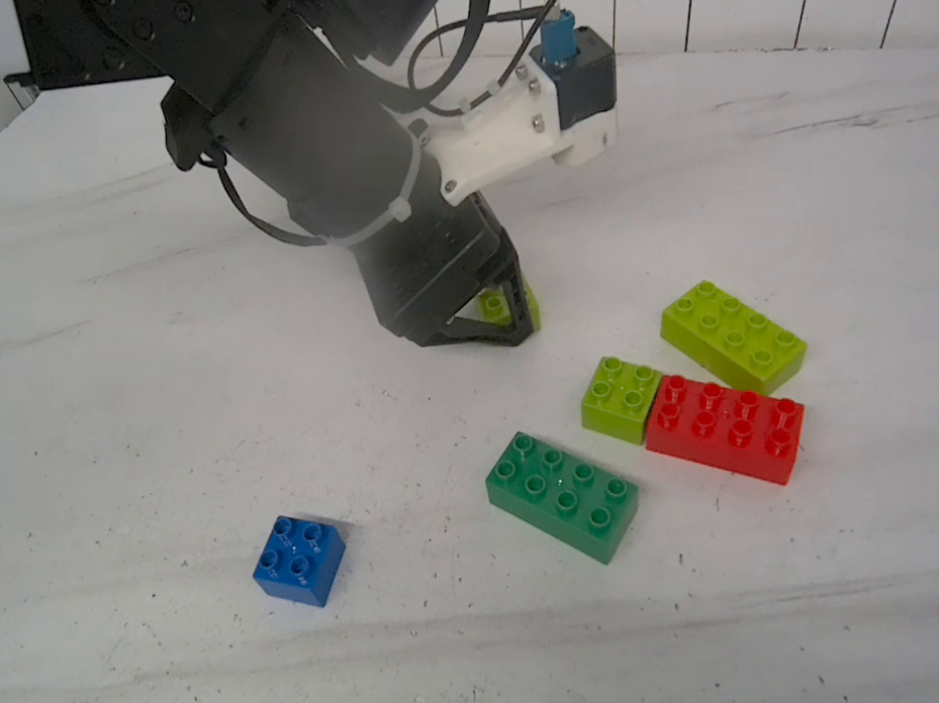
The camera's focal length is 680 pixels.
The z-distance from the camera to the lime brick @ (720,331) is 0.352 m.
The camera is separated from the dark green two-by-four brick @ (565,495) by 0.309 m.
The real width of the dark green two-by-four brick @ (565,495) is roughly 0.035 m.
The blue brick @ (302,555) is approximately 0.035 m in width.
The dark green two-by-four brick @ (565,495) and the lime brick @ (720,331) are 0.123 m apart.
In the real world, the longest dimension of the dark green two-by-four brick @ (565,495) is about 0.065 m.
